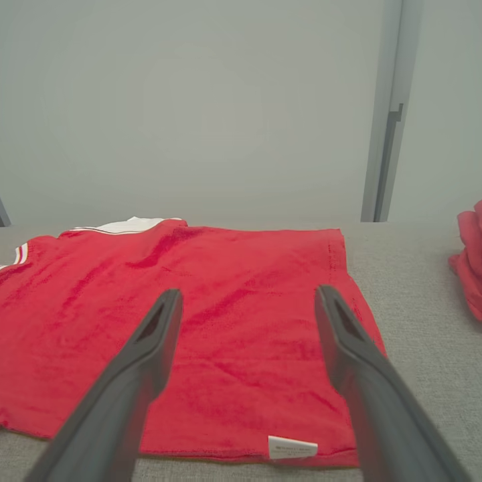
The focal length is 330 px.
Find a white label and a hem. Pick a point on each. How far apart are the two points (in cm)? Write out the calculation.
White label: at (292, 446), depth ≈ 18.9 cm
Hem: at (217, 459), depth ≈ 19.9 cm
Offset in the image plane ≈ 4.5 cm
Depth offset = 19.9 - 18.9 = 1.0 cm
Distance = √(offset in the image plane² + depth offset²) = √(4.5² + 1.0²) = 4.6 cm
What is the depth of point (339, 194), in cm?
77.0
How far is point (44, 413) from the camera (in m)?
0.225
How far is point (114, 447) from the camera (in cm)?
6.0
